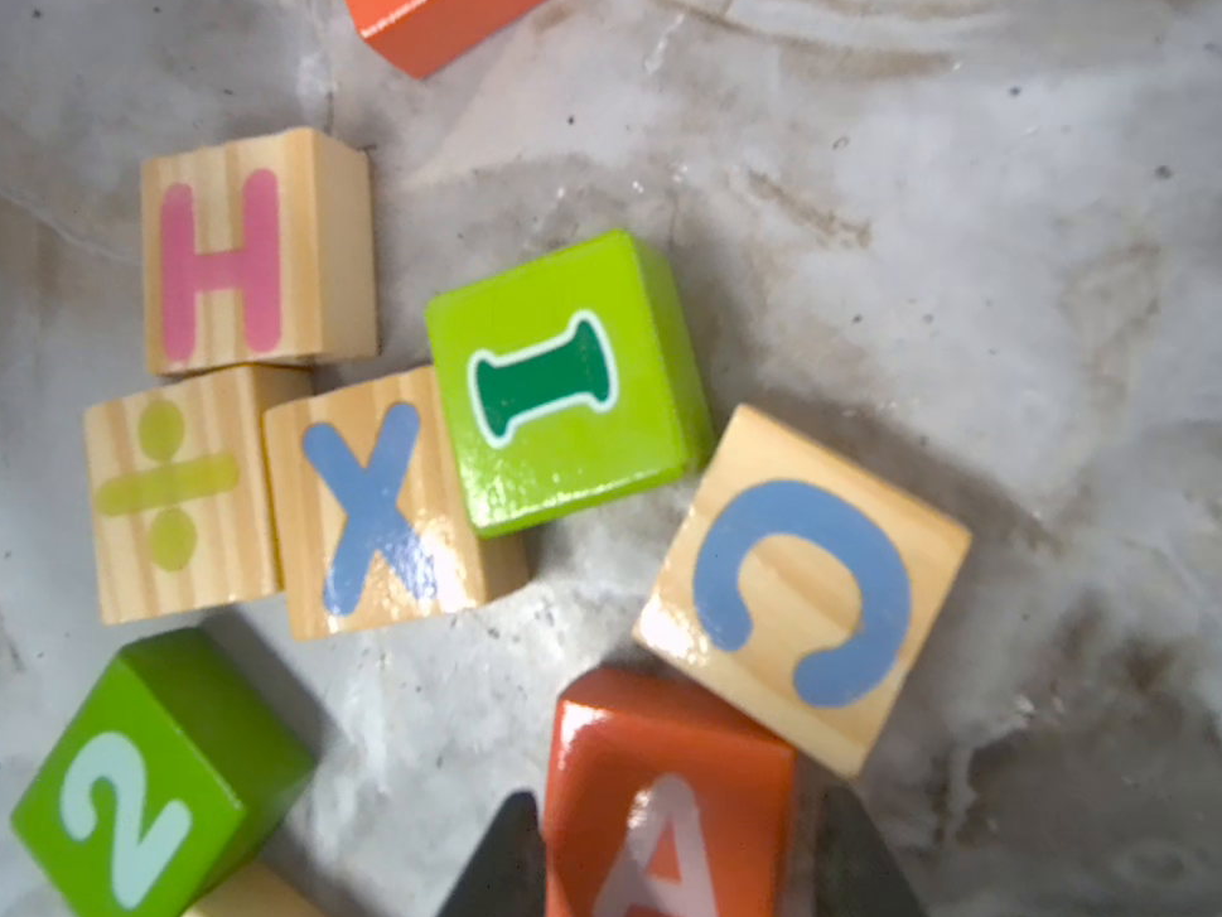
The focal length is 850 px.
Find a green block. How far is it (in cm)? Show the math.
Position in the image: (172, 775)
Edge pixels: (72, 719), (234, 867)
Size in the image = √((234 - 72)² + (867 - 719)²) = 219 px
True size ≈ 3.0 cm
Distance = focal length × true size / size in the image = 850 × 3.0 / 219 = 11.6 cm
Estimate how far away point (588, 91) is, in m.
0.123
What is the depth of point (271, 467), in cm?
11.5
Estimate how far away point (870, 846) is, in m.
0.083
